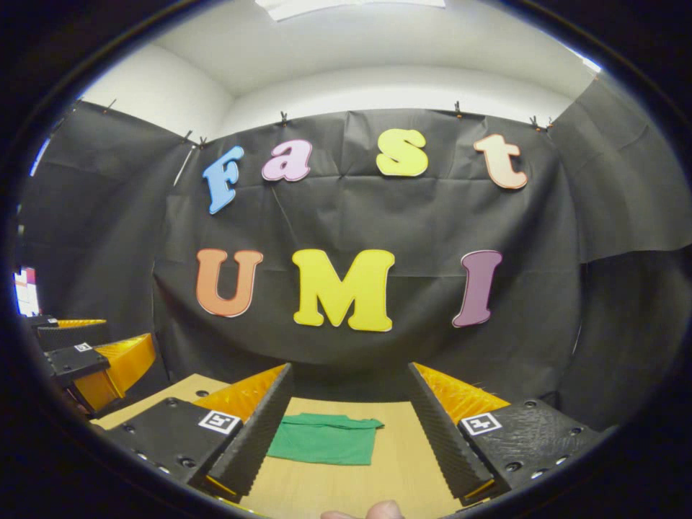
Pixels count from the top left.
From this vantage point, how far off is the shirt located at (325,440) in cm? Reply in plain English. The z-distance from the camera to the shirt located at (325,440) is 46.5 cm.
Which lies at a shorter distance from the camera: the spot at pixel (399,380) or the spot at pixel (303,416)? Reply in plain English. Weighing the spot at pixel (399,380) against the spot at pixel (303,416) for camera distance, the nearer is the spot at pixel (303,416).
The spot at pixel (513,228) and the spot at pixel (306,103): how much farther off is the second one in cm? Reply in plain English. How much farther the spot at pixel (306,103) is than the spot at pixel (513,228) from the camera: 54.6 cm.
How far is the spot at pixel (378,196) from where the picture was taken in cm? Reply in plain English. Along the camera's viewing axis, the spot at pixel (378,196) is 82.8 cm out.
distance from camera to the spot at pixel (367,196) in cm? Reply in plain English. The range from the camera to the spot at pixel (367,196) is 83.4 cm.
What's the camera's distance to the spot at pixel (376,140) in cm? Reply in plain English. Looking through the camera, the spot at pixel (376,140) is about 87.8 cm away.
